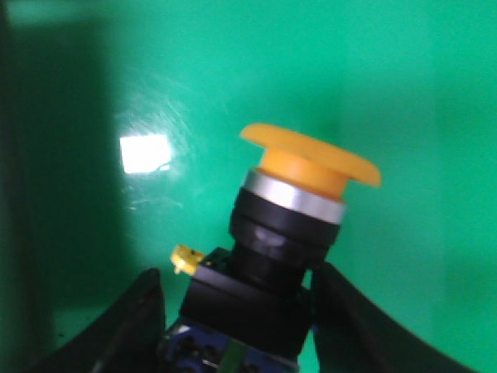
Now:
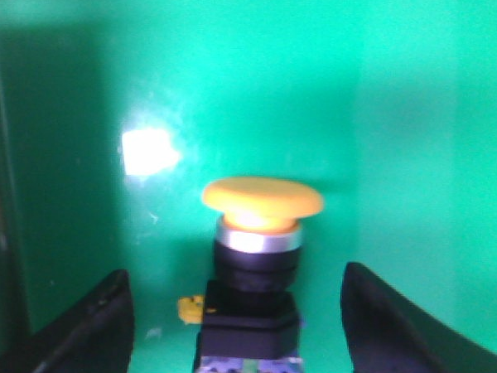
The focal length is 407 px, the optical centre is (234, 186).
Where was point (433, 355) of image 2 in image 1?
on the gripper
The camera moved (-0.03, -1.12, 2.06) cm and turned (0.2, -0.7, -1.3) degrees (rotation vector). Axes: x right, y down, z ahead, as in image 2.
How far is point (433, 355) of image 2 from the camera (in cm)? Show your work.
In image 1: it moves with the camera, so can't triangulate
Depth by eye ~ 7.1 cm
